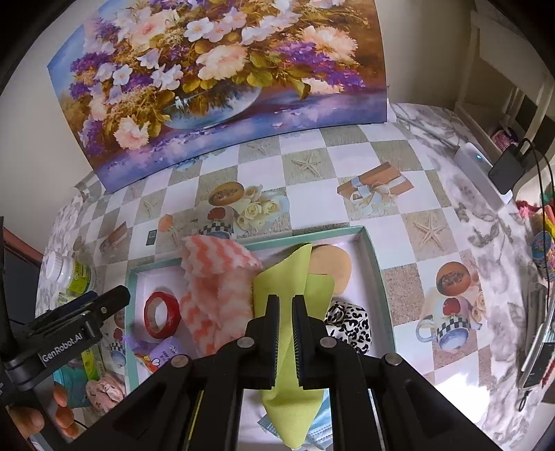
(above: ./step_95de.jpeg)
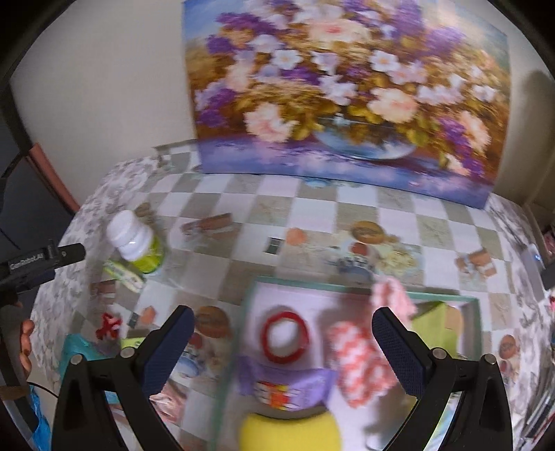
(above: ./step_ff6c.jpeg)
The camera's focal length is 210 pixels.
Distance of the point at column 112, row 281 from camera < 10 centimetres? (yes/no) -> no
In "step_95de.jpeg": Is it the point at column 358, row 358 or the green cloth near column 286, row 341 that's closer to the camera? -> Closer: the point at column 358, row 358
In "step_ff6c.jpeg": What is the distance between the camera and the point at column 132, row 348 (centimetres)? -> It's about 6.2 centimetres away.
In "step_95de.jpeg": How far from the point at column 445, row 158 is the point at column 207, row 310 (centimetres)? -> Roughly 37.6 centimetres.
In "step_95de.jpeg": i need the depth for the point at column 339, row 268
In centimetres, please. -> The point at column 339, row 268 sits about 19.5 centimetres away.
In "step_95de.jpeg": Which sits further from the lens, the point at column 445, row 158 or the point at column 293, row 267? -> Looks like the point at column 445, row 158.
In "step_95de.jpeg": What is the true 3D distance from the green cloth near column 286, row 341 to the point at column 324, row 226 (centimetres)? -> That's roughly 13.3 centimetres.
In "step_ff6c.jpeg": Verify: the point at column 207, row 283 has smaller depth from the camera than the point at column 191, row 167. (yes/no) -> yes
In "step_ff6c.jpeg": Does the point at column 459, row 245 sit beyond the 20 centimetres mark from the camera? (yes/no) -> yes
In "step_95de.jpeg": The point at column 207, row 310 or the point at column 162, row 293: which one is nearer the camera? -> The point at column 207, row 310, I think.
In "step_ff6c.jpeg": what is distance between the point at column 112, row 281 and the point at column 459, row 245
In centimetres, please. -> I get 58.3 centimetres.
